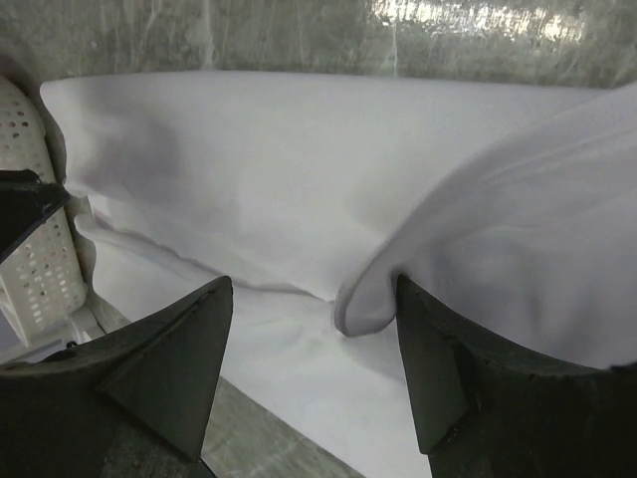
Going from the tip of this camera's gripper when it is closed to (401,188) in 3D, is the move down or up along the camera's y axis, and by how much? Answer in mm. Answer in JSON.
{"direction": "up", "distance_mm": 37}

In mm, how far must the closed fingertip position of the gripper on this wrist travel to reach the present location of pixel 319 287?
56

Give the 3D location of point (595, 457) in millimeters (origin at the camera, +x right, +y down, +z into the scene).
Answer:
(30, 24, 42)

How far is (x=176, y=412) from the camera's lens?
9.5 centimetres

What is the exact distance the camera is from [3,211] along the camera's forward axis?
8.71 inches

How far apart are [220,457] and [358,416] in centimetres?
26.5

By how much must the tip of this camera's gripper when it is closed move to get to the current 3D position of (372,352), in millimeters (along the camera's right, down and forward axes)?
(28, 38, 45)

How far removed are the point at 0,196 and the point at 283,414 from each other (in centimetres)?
22.0

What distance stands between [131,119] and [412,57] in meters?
0.23

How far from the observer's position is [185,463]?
0.329 ft

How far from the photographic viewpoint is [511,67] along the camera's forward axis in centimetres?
11.5

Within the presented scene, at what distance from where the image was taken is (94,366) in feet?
0.21

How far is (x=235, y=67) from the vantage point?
0.640ft

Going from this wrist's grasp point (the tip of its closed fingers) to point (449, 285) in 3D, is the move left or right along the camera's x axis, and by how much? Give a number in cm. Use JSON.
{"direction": "right", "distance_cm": 5.2}

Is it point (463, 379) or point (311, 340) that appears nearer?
point (463, 379)

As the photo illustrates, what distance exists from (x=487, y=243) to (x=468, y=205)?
1.6cm

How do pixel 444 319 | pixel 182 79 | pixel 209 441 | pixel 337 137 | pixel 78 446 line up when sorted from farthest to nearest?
pixel 209 441 > pixel 182 79 > pixel 337 137 > pixel 444 319 > pixel 78 446

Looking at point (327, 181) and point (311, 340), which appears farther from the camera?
point (311, 340)

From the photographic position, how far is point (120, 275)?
387mm

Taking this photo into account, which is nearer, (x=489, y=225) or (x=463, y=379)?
(x=463, y=379)

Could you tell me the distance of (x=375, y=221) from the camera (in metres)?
0.17

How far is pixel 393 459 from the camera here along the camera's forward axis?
0.696ft

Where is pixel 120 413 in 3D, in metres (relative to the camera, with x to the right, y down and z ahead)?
(-0.037, 0.032, 0.069)

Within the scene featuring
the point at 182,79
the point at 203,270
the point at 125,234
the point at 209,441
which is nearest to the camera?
the point at 182,79

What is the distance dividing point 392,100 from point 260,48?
0.245 ft

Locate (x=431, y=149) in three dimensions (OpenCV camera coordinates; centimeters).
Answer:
(3.8, -3.1, 14.0)

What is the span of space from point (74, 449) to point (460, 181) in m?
0.12
